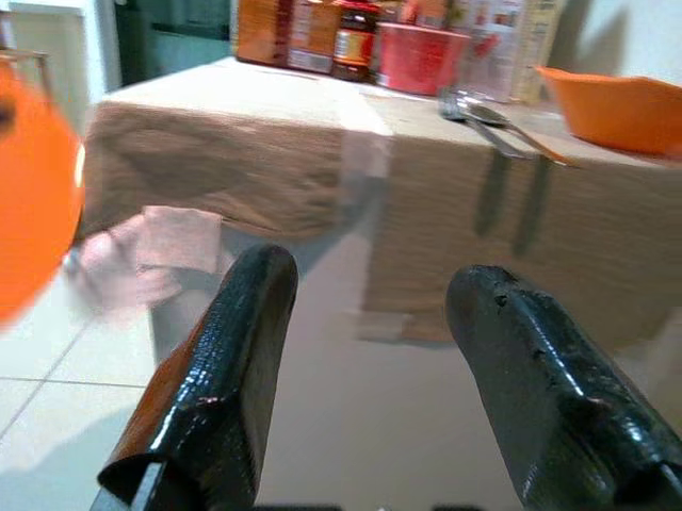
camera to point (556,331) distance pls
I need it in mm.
67 mm or so.
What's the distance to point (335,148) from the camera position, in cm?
33.2 cm from the camera.
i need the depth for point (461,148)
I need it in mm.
Around 340 mm.
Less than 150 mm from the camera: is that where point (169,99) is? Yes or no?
no
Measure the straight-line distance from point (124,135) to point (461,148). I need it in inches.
10.1 in or so.
